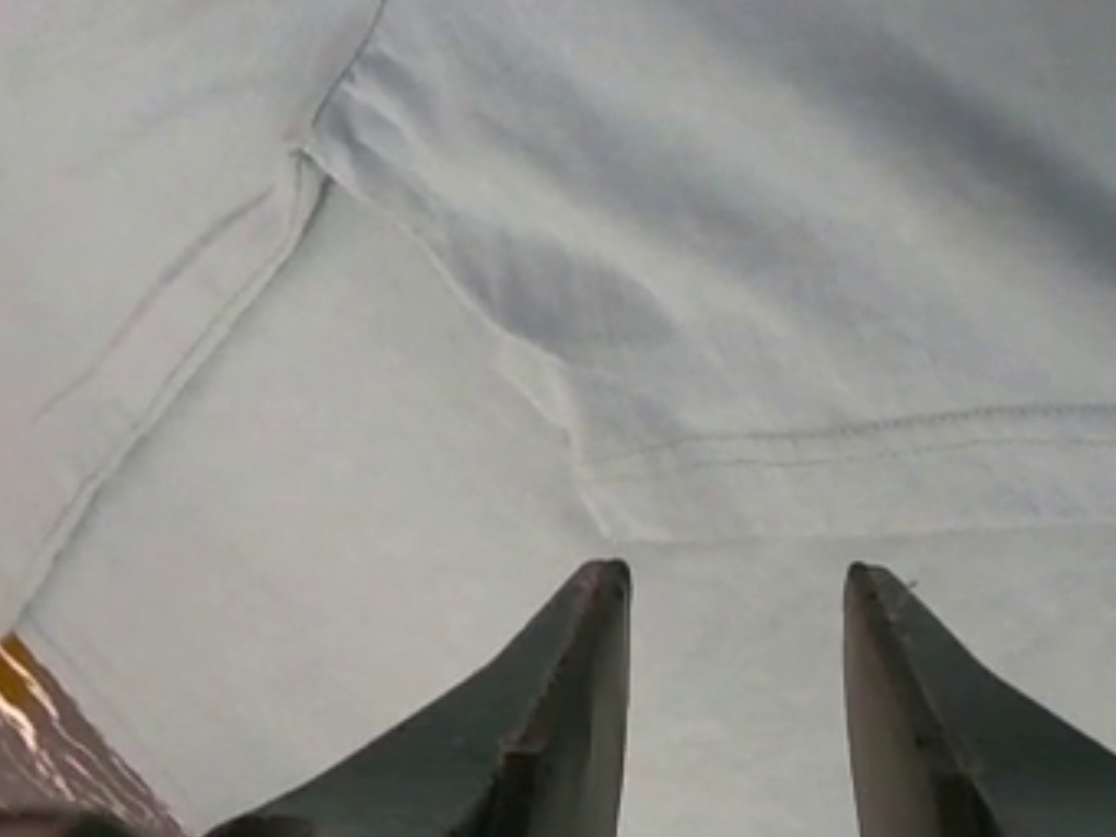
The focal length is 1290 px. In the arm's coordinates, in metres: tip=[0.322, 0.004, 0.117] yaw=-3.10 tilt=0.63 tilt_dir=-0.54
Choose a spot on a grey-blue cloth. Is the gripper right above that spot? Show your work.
Grey-blue cloth: pixel (1104, 129)
Where the gripper would land: (1044, 273)
Gap right in the picture ~ 0.008 m
Gap up in the picture ~ 0.028 m
Picture right, in the arm's axes = (cos(yaw), sin(yaw)) = (cos(-3.10), sin(-3.10)) = (-0.999, -0.042)
Picture up, in the arm's axes = (-sin(yaw), cos(yaw)) = (0.042, -0.999)
Move = gap right * picture right + gap up * picture up = 0.008 * (-0.999, -0.042) + 0.028 * (0.042, -0.999) = (-0.007, -0.028) m
New position = tip + move = (0.322, 0.004) + (-0.007, -0.028) = (0.315, -0.024) m
Length of the move = sqrt((-0.007)**2 + (-0.028)**2) = 0.029 m
Lined up (within 0.02 m)? 0.029 >= 0.02, so no
